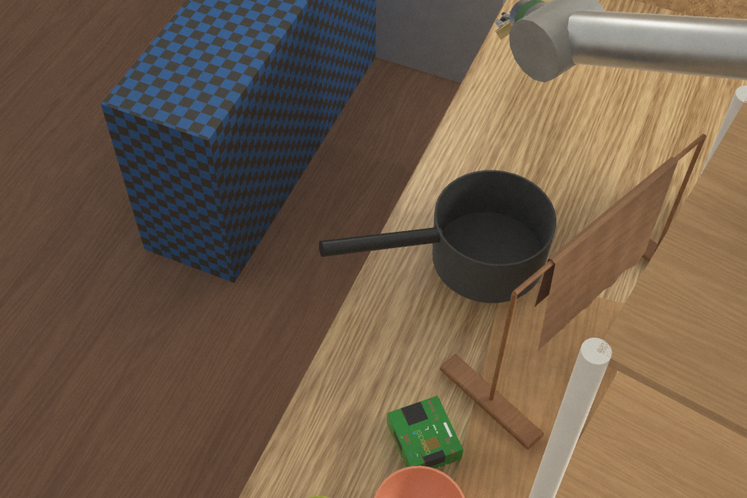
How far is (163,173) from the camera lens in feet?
6.587

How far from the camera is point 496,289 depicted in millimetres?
1376

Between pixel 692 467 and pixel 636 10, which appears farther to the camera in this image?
pixel 636 10

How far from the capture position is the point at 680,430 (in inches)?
37.36

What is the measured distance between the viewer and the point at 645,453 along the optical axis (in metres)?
0.935

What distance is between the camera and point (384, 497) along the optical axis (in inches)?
47.77

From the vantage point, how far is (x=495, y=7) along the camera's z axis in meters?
2.382

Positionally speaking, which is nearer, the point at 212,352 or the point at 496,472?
the point at 496,472

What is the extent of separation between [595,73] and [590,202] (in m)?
0.287

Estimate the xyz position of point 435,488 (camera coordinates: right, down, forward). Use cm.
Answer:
(7.7, 29.7, 122.7)

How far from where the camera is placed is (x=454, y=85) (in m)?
2.619

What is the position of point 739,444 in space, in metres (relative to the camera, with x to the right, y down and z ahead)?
(0.348, 0.186, 0.941)

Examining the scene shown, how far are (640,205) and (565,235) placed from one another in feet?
0.896

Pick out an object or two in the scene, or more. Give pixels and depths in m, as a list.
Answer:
- box [424, 434]: 1.252 m

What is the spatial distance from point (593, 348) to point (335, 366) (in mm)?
730

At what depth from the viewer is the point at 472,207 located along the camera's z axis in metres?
1.486

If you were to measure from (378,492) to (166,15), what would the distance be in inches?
75.99

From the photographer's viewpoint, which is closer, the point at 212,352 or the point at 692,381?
the point at 692,381
